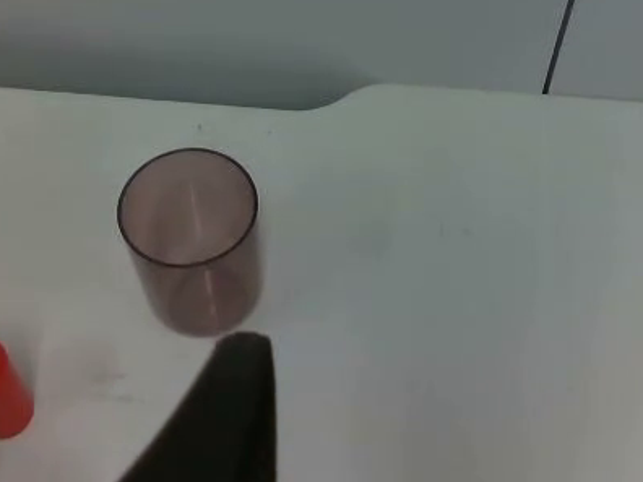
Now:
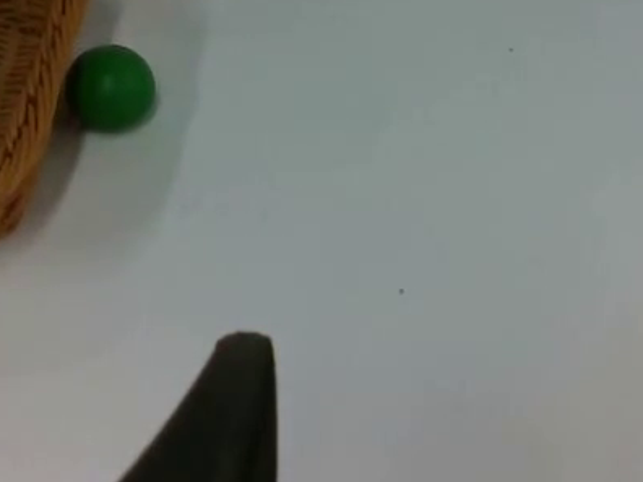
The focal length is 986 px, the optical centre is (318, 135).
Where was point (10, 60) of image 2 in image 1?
out of view
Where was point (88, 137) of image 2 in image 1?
out of view
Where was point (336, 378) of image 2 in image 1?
out of view
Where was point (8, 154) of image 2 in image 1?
out of view
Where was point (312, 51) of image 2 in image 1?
out of view
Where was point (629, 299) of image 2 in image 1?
out of view
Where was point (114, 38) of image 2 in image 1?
out of view
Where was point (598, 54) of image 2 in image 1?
out of view
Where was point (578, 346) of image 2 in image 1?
out of view
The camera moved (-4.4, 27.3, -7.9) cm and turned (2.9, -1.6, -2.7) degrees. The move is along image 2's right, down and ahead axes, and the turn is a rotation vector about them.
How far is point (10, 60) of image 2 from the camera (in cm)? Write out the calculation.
In image 1: out of view, so can't triangulate
Estimated depth: about 54.0 cm
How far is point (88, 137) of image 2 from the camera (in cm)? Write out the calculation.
In image 1: out of view, so can't triangulate
Estimated depth: about 50.9 cm
